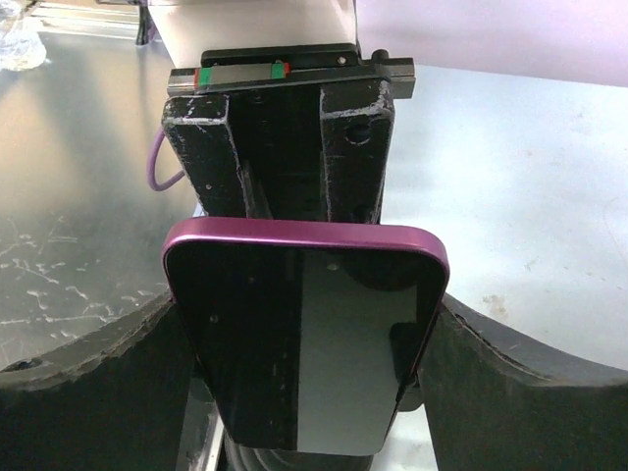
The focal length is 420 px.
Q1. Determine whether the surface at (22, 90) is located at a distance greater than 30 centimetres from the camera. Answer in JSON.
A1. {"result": true}

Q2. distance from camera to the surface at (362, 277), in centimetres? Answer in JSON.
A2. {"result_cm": 9.9}

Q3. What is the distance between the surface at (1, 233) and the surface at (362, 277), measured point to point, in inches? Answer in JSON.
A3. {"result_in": 17.9}

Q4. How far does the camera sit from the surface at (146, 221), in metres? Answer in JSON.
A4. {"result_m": 0.434}

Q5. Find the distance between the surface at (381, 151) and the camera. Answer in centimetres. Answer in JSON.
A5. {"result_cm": 13.5}

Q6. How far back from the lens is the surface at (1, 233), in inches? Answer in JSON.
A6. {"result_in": 16.3}

